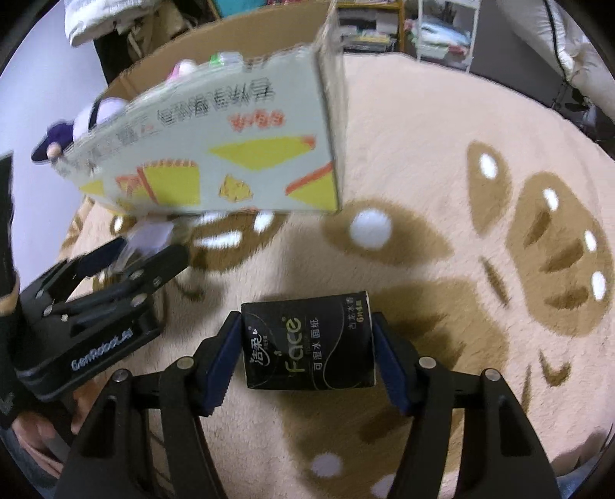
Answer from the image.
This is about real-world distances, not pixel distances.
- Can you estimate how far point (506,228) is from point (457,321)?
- about 82 millimetres
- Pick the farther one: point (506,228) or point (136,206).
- point (136,206)
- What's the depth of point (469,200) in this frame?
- about 143 millimetres
